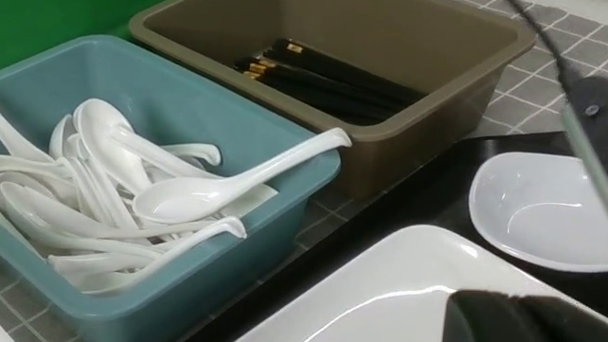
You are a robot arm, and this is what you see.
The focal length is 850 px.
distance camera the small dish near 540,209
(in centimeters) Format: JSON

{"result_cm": 69.0}

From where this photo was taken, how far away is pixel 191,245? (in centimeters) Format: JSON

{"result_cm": 53.9}

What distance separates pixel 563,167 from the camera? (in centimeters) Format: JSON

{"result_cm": 69.9}

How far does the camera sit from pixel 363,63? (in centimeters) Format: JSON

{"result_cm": 87.5}

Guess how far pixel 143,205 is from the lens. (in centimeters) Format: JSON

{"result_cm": 61.1}

